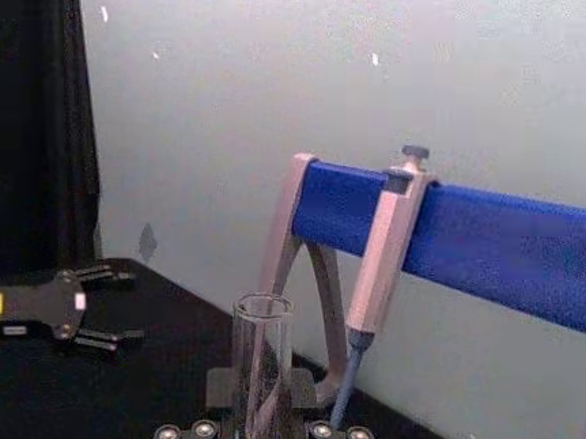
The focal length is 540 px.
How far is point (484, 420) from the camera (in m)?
0.49
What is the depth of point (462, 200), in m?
0.36
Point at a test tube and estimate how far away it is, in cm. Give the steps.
Location: (263, 417)
Edge pixels: (232, 391), (289, 392)
Span in pixels = √((289 − 232)² + (392 − 391)²) = 57 px
Real span ≈ 1.5 cm
Depth = focal length × real span ÷ span in pixels = 540 × 1.5 ÷ 57 = 14.2 cm
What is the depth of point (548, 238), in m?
0.32
